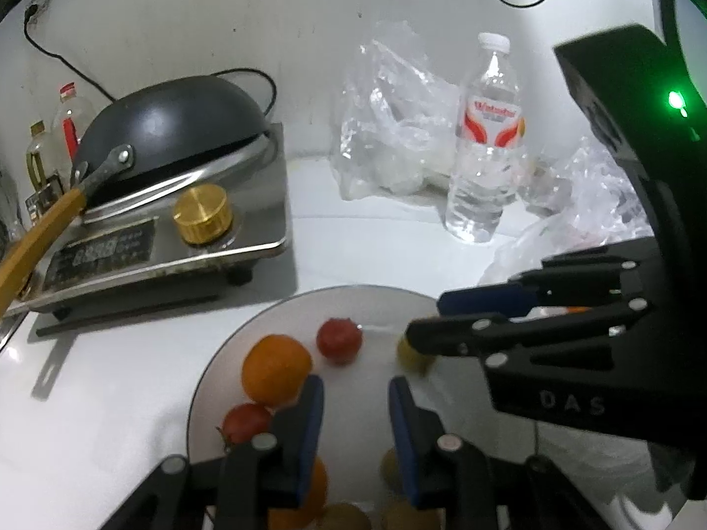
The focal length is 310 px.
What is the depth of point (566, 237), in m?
0.254
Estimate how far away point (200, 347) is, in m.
0.202
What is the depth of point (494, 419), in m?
0.145
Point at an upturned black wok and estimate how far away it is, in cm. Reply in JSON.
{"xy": [172, 123], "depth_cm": 23.4}
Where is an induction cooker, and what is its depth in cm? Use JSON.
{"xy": [166, 252], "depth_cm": 17.6}
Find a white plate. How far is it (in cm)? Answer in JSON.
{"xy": [355, 301], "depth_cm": 19.8}
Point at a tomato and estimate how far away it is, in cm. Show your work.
Position in the image: (339, 340)
Opposite edges: (328, 362), (349, 319)
Size in the image = √((349 - 328)² + (362 - 319)²) = 48 px
Physical size ≈ 2.9 cm
Distance = focal length · physical size / size in the image = 310 · 2.9 / 48 = 18.7 cm
